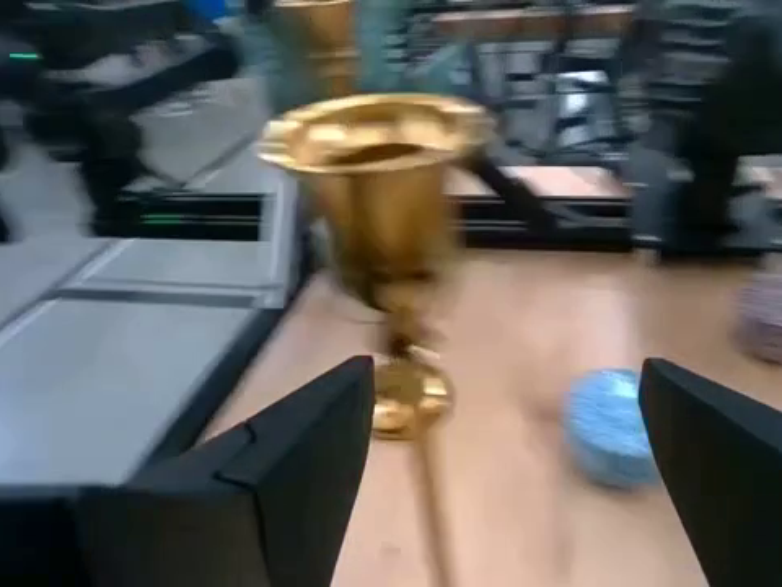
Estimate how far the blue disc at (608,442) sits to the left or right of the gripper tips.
6.4 cm to the right, more or less.

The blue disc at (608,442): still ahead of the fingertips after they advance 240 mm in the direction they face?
No.

